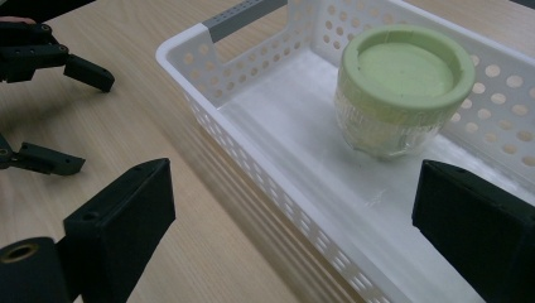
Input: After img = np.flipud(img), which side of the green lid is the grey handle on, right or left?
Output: left
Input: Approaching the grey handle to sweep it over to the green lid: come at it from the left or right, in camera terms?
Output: left
